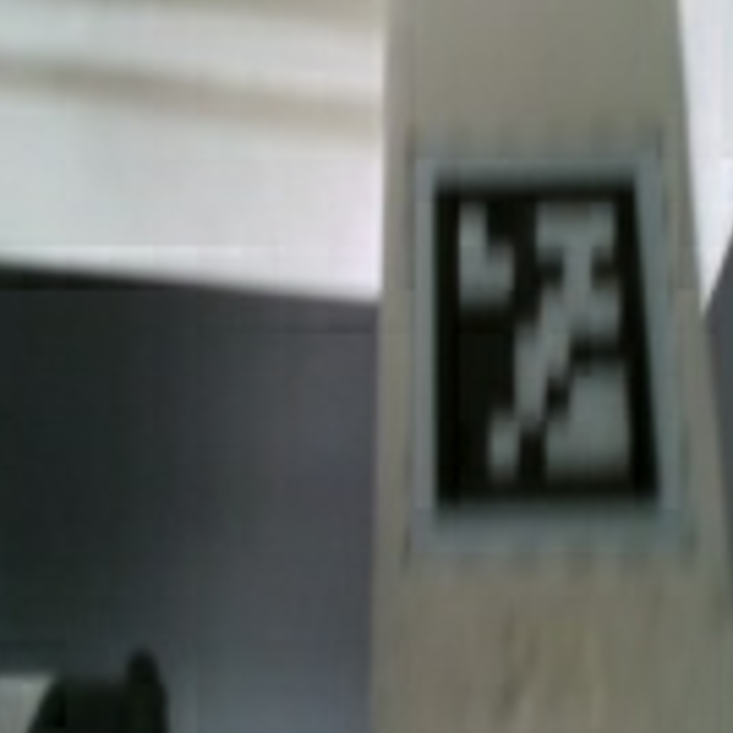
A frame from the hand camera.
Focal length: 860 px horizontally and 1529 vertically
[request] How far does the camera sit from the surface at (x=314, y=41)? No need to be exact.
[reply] That's 12 cm.
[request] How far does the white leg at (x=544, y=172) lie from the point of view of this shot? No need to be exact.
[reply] Close to 8 cm.
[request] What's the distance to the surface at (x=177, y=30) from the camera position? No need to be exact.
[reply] Around 12 cm.
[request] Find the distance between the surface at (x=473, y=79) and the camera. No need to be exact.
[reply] Somewhere near 9 cm.
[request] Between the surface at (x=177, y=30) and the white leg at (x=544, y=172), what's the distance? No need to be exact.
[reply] About 6 cm apart.
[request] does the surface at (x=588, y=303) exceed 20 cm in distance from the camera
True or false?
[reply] false
